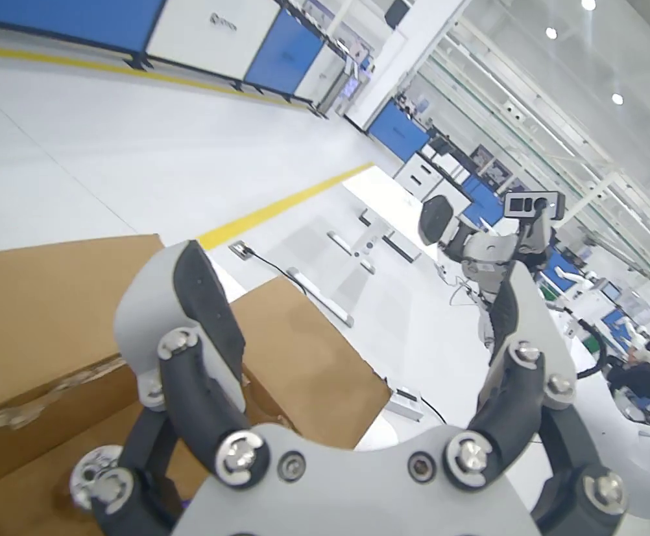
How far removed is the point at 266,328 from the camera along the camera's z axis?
1.255 feet

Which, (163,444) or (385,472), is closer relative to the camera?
(385,472)

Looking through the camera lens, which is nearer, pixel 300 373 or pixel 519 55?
pixel 300 373

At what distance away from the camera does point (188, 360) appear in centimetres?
7.8

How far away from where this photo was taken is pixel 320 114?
17.513ft

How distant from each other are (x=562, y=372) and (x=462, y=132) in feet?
25.815

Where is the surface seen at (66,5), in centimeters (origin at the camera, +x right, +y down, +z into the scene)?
(-158.5, -158.3, 177.8)

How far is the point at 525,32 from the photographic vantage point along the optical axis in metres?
5.305

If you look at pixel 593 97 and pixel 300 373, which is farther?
pixel 593 97

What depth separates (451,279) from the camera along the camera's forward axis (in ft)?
11.661

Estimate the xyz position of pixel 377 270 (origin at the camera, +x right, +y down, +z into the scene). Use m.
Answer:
(0.449, 0.021, 2.584)

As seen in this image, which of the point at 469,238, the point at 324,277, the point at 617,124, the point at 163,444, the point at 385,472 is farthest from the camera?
the point at 617,124

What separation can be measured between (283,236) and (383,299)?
2.817ft

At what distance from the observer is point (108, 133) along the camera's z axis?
1.730 metres

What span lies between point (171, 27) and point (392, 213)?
7.978 feet

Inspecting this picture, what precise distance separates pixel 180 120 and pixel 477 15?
642.6 centimetres

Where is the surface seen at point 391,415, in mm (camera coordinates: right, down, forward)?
(316, 703, 1473)

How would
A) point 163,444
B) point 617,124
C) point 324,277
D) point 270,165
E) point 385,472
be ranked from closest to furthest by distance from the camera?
point 385,472 < point 163,444 < point 324,277 < point 270,165 < point 617,124

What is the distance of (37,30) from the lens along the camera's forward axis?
1.773 m

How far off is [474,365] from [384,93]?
4792 mm

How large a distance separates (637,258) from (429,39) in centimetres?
631.7

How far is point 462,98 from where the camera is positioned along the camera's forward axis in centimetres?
637.2

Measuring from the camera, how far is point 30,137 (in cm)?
138.5
